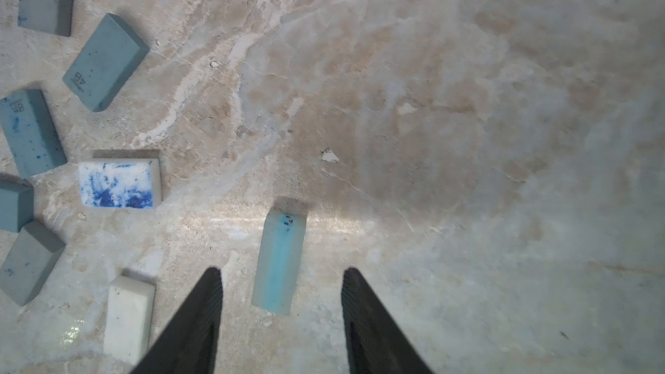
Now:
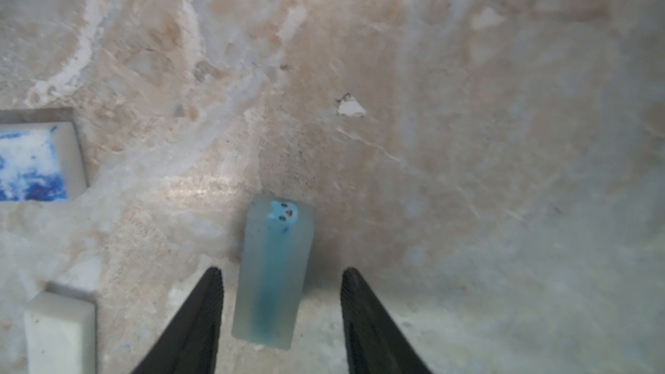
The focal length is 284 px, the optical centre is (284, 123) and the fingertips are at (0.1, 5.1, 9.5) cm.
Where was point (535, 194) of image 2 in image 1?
[446, 216]
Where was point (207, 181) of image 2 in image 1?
[239, 199]
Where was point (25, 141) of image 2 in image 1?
[132, 169]
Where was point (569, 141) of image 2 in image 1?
[462, 182]
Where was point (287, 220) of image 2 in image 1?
[289, 226]
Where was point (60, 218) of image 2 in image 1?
[140, 222]
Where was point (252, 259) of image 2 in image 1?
[266, 250]
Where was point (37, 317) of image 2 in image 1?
[119, 290]
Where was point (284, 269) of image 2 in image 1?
[286, 258]
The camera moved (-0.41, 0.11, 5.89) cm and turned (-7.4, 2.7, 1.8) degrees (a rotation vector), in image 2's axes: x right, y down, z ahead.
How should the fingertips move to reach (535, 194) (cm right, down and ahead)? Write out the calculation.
In image 1: (446, 216)
Lens distortion: small
Corrected for the turn = (446, 216) rotated by (7.4, -2.7, -1.8) degrees = (426, 170)
Parallax in x = 426 - 535 = -109 px
Pixels from centre = 426 - 284 = 142 px
Depth = (focal length * move right - pixels from centre * move ahead) / parallax = (284 * (-0.41) - 142 * 5.89) / (-109) = (-116.44 - 836.38) / (-109) = -952.82 / (-109) = 8.7 cm
Right of the camera ~ 7.8 cm
Down from the camera ~ 2.0 cm
From the fingertips = (right, down, depth) - fingertips = (7.8, 2.0, 8.7) - (0.1, 5.1, 9.5) = (7.7, -3.1, -0.8) cm
Between the fingers? no
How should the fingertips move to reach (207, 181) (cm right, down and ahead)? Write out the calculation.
In image 1: (239, 199)
Lens distortion: small
Corrected for the turn = (239, 199) rotated by (7.4, -2.7, -1.8) degrees = (228, 163)
Parallax in x = 228 - 207 = 21 px
Pixels from centre = 228 - 284 = -56 px
Depth = (focal length * move right - pixels from centre * move ahead) / parallax = (284 * (-0.41) - (-56) * 5.89) / 21 = (-116.44 - (-329.84)) / 21 = 213.4 / 21 = 10.2 cm
Right of the camera ~ -2.7 cm
Down from the camera ~ 1.9 cm
From the fingertips = (right, down, depth) - fingertips = (-2.7, 1.9, 10.2) - (0.1, 5.1, 9.5) = (-2.8, -3.2, 0.7) cm
Between the fingers? no
